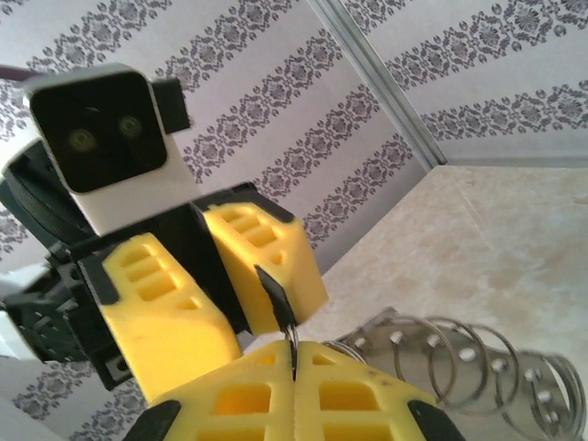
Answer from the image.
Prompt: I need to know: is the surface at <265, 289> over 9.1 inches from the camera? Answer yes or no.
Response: No.

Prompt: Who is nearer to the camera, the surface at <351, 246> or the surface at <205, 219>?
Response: surface at <205, 219>

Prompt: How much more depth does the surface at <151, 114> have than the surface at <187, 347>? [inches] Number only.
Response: 2.2

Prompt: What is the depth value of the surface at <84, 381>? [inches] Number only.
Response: 28.3

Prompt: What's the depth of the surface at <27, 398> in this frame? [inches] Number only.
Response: 27.3

